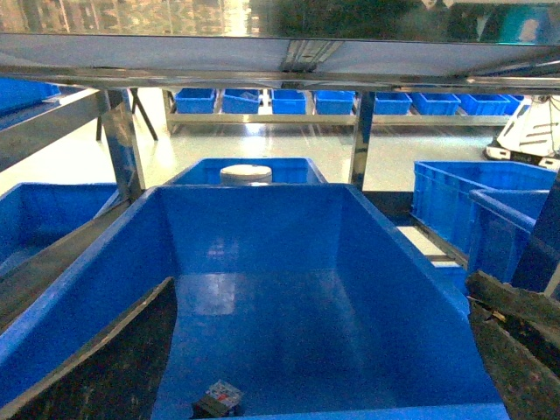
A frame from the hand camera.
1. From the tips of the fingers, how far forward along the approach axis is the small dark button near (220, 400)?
Approx. 14.1 cm.
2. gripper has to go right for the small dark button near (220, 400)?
No.
